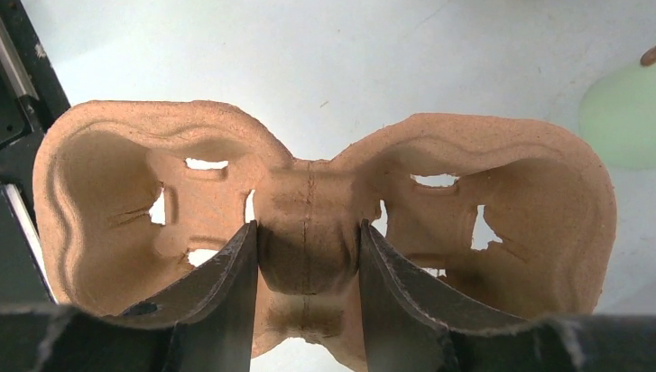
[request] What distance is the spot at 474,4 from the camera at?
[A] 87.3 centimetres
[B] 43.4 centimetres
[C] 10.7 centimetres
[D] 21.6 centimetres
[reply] [B] 43.4 centimetres
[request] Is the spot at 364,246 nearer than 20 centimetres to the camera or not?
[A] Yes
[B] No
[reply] [A] Yes
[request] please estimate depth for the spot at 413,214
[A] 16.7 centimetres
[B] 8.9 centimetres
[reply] [A] 16.7 centimetres
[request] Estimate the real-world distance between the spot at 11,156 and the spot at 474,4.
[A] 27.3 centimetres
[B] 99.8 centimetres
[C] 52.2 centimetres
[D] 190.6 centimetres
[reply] [C] 52.2 centimetres
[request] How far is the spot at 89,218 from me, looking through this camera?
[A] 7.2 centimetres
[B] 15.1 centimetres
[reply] [B] 15.1 centimetres
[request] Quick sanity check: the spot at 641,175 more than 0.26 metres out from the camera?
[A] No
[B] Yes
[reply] [B] Yes
